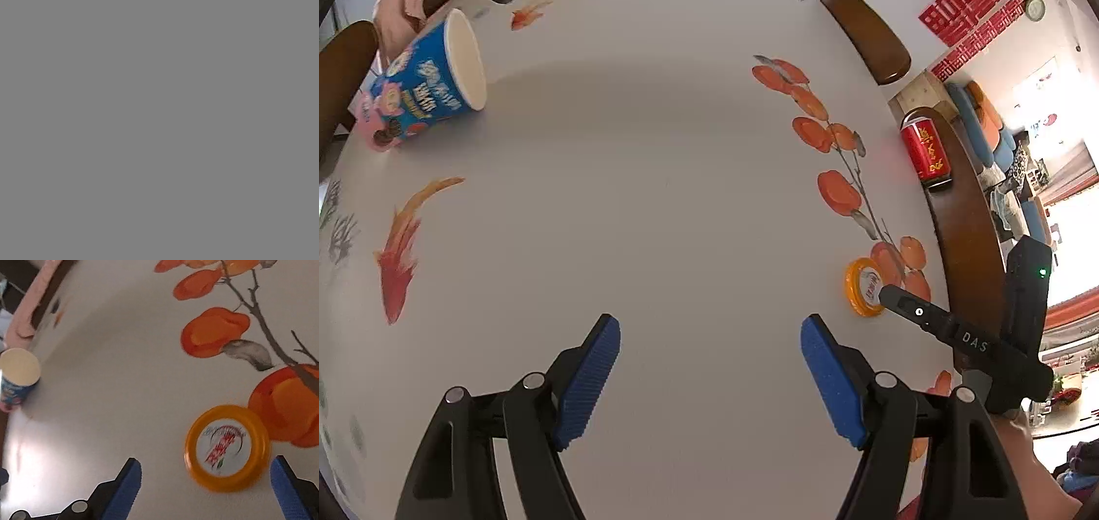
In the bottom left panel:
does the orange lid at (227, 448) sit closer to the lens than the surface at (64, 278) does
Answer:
yep
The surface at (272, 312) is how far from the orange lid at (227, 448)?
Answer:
113 mm
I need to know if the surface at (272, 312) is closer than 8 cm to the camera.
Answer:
nope
